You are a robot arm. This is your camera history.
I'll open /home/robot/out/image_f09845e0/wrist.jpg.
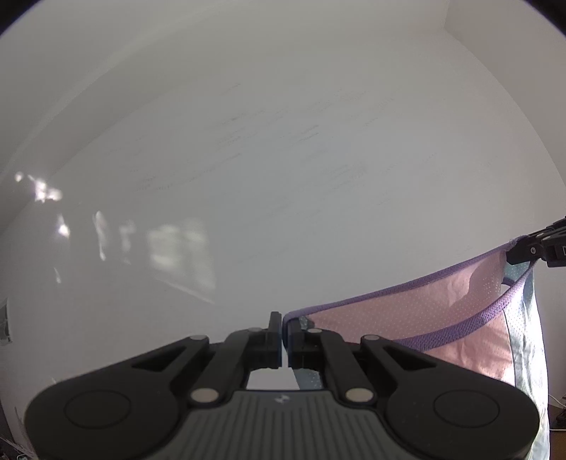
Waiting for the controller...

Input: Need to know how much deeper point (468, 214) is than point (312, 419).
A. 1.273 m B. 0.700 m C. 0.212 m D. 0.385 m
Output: B
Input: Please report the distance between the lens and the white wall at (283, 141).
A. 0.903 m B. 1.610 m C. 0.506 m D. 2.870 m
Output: A
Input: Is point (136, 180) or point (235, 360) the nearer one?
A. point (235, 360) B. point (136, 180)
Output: A
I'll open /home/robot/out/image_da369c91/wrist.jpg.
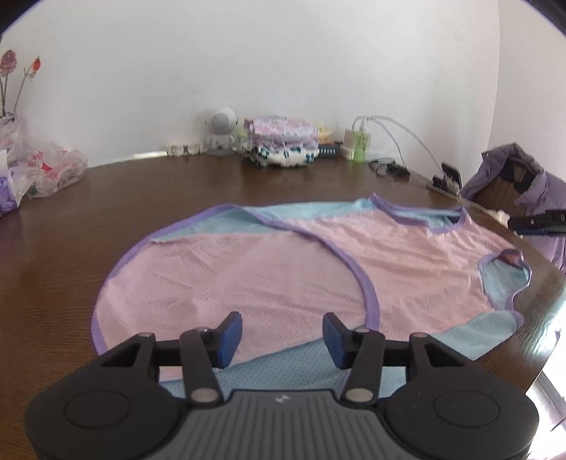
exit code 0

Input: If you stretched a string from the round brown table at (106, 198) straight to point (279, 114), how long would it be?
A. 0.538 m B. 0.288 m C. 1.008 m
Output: A
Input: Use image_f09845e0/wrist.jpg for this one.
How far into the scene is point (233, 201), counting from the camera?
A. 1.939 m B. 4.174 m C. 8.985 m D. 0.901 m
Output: D
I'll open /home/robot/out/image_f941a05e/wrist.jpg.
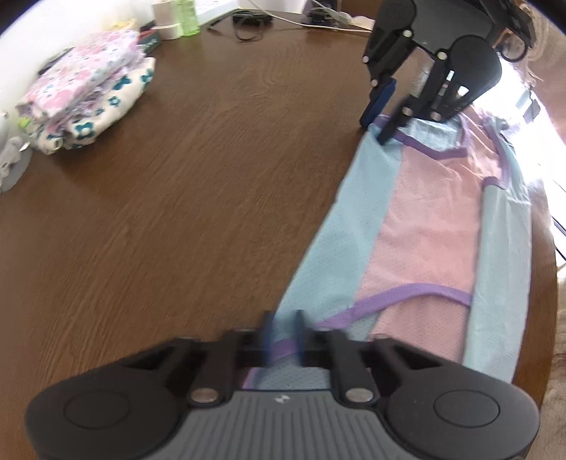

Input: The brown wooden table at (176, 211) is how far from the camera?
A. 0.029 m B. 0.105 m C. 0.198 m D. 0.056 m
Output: C
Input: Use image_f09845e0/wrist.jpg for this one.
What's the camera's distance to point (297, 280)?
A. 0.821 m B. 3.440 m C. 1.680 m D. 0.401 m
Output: A
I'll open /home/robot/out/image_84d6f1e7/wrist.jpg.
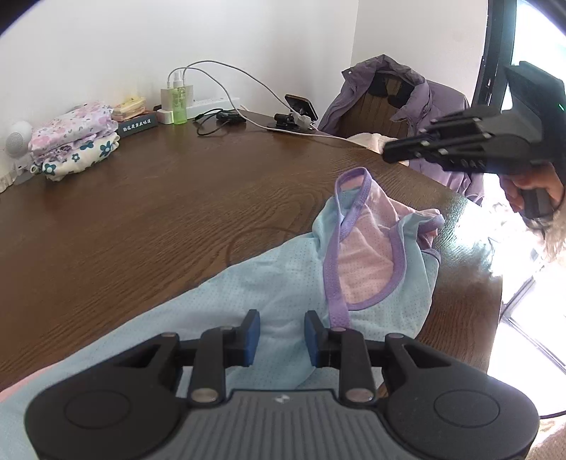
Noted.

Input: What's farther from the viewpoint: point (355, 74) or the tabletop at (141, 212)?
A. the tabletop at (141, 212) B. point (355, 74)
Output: B
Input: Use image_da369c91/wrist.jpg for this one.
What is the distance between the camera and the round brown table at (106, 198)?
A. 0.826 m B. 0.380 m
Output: B
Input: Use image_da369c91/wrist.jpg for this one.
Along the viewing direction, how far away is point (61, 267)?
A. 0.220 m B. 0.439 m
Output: A
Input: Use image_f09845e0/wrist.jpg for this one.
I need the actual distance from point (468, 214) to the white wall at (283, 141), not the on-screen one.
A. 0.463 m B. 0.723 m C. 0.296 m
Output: B
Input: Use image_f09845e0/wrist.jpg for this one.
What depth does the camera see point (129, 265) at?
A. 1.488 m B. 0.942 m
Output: B
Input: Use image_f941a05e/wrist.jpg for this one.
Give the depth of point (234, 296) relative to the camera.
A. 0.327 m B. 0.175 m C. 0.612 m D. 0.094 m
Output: B
